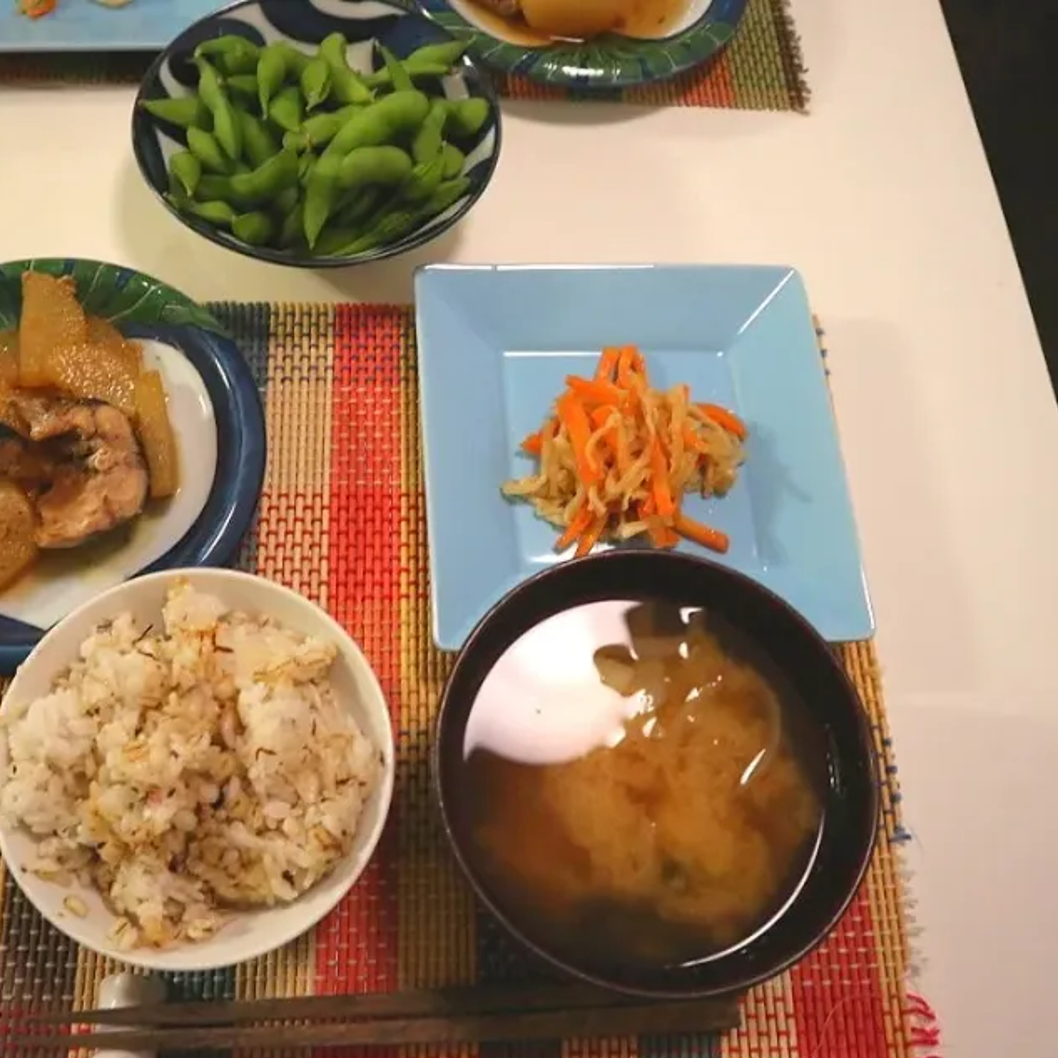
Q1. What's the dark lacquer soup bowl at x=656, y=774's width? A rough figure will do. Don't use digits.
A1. One hundred twenty-three millimetres

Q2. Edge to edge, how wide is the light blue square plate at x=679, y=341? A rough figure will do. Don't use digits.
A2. One hundred sixty millimetres

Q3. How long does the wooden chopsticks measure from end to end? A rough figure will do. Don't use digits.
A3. Two hundred fourteen millimetres

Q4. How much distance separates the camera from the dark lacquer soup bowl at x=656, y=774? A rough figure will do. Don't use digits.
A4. Three hundred fifty-nine millimetres

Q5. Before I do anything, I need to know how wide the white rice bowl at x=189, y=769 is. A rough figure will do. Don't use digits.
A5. One hundred eighteen millimetres

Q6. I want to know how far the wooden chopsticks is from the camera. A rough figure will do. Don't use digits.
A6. Three hundred seventy-three millimetres

